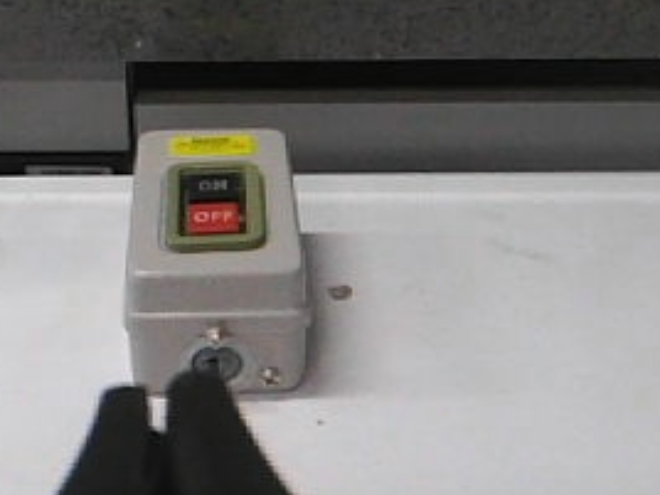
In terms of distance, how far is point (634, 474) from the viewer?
15.32 inches

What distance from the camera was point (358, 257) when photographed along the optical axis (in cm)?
48.3

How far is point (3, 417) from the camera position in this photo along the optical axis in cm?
39.3

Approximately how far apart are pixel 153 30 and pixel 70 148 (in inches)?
3.01

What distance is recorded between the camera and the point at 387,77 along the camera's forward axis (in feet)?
1.723

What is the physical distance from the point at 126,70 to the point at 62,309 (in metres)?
0.119

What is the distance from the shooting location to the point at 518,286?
0.472 m

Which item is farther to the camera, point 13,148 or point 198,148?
point 13,148

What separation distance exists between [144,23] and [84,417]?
175 millimetres

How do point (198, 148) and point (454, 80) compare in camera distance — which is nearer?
point (198, 148)

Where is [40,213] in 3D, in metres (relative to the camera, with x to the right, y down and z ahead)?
(-0.121, -0.014, 0.502)

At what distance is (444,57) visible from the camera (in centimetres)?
50.5

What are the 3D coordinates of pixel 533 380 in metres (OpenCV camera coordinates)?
(0.066, 0.043, 0.425)

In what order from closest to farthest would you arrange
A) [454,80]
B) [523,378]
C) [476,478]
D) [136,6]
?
[476,478] < [523,378] < [136,6] < [454,80]

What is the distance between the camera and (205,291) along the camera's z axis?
38.3 cm

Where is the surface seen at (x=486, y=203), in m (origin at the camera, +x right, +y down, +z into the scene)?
(0.065, -0.019, 0.525)

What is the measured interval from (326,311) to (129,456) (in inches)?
14.05

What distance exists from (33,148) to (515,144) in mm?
213

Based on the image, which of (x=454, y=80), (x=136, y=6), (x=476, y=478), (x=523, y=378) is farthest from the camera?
(x=454, y=80)

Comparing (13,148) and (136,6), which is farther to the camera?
(13,148)

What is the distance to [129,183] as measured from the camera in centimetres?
52.4

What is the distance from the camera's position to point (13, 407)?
398 millimetres
